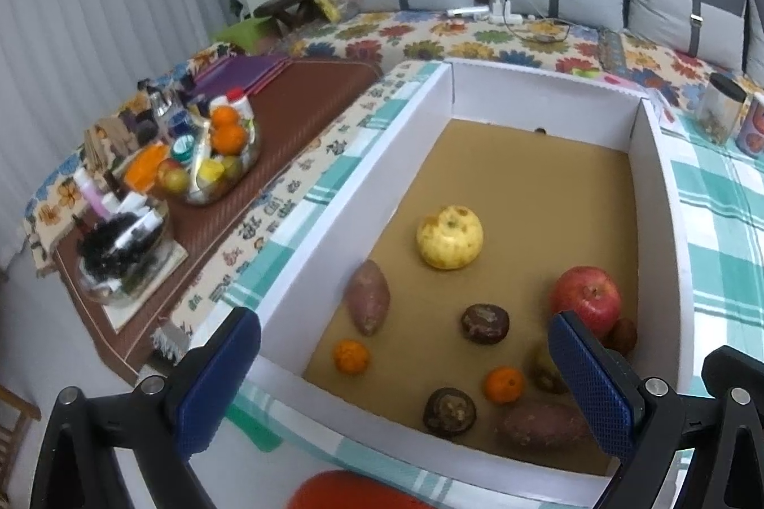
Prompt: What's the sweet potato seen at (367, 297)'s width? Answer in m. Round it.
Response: 0.04 m

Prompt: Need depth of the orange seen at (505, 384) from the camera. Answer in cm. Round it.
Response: 25 cm

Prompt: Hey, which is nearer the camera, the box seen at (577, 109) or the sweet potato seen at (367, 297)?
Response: the sweet potato

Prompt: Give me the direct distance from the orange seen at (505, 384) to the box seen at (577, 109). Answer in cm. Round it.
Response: 39 cm

